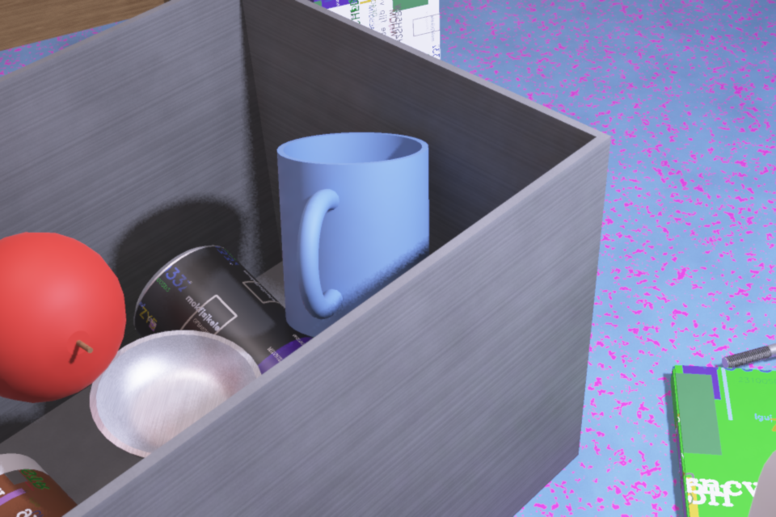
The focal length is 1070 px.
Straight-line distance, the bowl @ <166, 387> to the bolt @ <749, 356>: 13.8 in.
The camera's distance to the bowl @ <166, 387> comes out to 20.8 in.
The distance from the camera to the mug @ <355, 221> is 19.9 in.
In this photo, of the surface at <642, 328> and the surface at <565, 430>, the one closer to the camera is the surface at <565, 430>.
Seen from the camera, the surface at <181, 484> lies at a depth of 14.1 in.
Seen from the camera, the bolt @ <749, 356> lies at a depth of 25.5 in.
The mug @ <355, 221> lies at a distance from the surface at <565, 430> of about 6.9 in.
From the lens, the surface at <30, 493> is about 20.8 in away.
